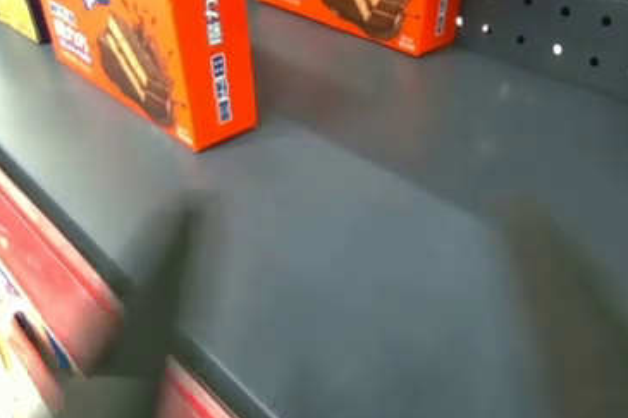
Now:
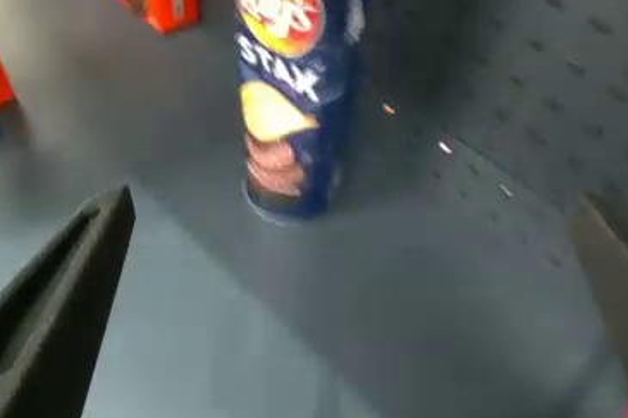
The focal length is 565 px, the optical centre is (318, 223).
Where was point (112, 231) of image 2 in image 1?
on the gripper
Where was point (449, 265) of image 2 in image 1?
out of view
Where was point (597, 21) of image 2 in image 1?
out of view
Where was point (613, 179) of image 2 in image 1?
out of view
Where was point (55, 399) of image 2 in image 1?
on the gripper
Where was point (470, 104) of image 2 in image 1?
out of view
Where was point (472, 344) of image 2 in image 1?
out of view
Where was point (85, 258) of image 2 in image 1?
on the gripper
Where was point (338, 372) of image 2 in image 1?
out of view
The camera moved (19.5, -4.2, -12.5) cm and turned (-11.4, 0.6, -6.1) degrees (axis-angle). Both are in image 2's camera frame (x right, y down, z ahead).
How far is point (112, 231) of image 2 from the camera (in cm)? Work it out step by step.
Match in image 1: it moves with the camera, so can't triangulate
Estimated depth ≈ 11.0 cm
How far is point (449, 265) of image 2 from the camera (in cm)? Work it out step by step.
Match in image 1: out of view, so can't triangulate
Estimated depth ≈ 38.7 cm
